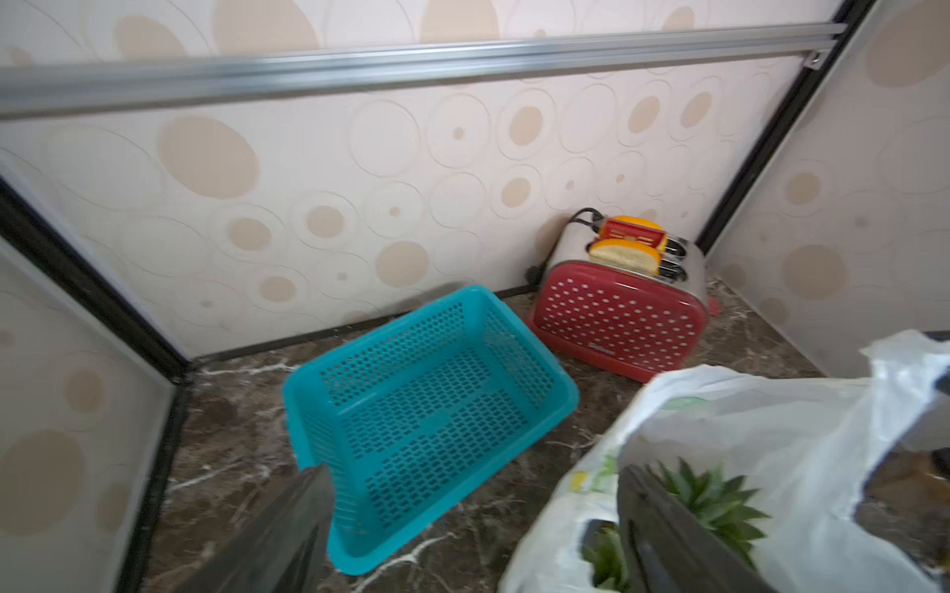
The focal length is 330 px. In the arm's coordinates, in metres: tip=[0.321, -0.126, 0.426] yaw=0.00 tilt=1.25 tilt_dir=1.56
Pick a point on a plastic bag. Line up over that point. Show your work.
Plastic bag: at (809, 451)
Spot straight below the gripper: below the picture
Error right in the picture: about 0.255 m
Error up in the picture: about 0.065 m
Picture right, in the arm's axes = (cos(yaw), sin(yaw)) = (cos(0.00), sin(0.00)) = (1.000, 0.000)
Picture up, in the arm's axes = (-sin(yaw), cos(yaw)) = (0.000, 1.000)
Move = error right * picture right + error up * picture up = 0.255 * (1.000, 0.000) + 0.065 * (0.000, 1.000) = (0.255, 0.065) m
Goal = tip + move = (0.321, -0.126) + (0.255, 0.065) = (0.576, -0.061) m
Length of the move = sqrt(0.255^2 + 0.065^2) = 0.263 m
Lined up to begin with (within 0.02 m)? 0.263 >= 0.02, so no
